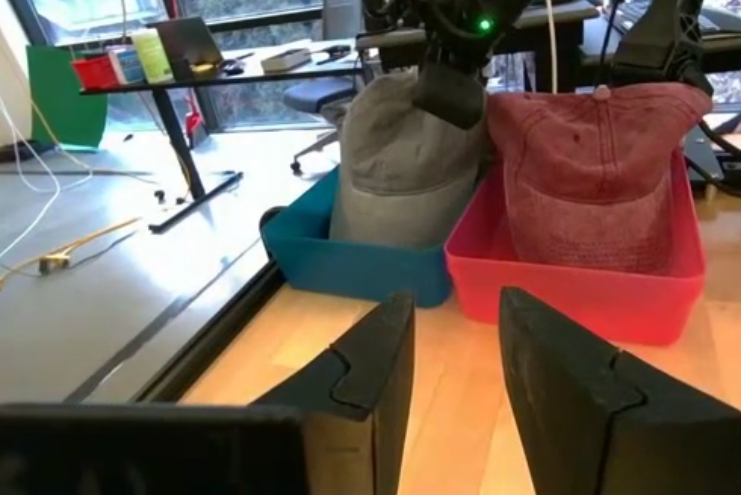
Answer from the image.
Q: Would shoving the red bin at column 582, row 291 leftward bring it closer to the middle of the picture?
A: yes
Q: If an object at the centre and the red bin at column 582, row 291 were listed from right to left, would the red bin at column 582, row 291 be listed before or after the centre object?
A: before
